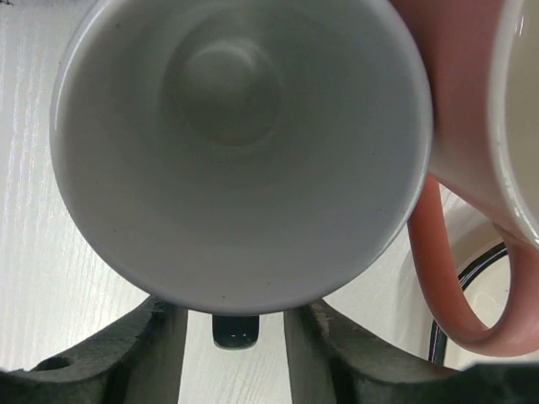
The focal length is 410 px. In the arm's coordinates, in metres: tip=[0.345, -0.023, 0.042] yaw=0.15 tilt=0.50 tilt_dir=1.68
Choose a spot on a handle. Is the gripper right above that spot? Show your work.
Handle: at (524, 329)
Where the gripper would land: (234, 282)
Gap right in the image ≈ 0.064 m
Gap up in the image ≈ 0.019 m, ignoring height (the point only appears below the landing spot because of the viewpoint)
Image right, in the arm's axes = (cos(yaw), sin(yaw)) = (cos(0.15), sin(0.15)) = (0.989, 0.149)
Image up, in the arm's axes = (-sin(yaw), cos(yaw)) = (-0.149, 0.989)
Move = gap right · image right + gap up · image up = 0.064 · (0.989, 0.149) + 0.019 · (-0.149, 0.989) = (0.060, 0.028) m
Target = tip + move = (0.345, -0.023) + (0.060, 0.028) = (0.405, 0.005) m
Length of the move = √(0.060² + 0.028²) = 0.066 m
Lined up (within 0.02 m)? 0.066 ≥ 0.02, so no
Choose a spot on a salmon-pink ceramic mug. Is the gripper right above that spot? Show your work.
Salmon-pink ceramic mug: at (532, 59)
Where the gripper would land: (234, 282)
Gap right in the image ≈ 0.100 m
Gap up in the image ≈ 0.074 m
Image right, in the arm's axes = (cos(yaw), sin(yaw)) = (cos(0.15), sin(0.15)) = (0.989, 0.149)
Image up, in the arm's axes = (-sin(yaw), cos(yaw)) = (-0.149, 0.989)
Move = gap right · image right + gap up · image up = 0.100 · (0.989, 0.149) + 0.074 · (-0.149, 0.989) = (0.088, 0.088) m
Target = tip + move = (0.345, -0.023) + (0.088, 0.088) = (0.433, 0.065) m
Length of the move = √(0.088² + 0.088²) = 0.124 m
Lined up (within 0.02 m)? 0.124 ≥ 0.02, so no
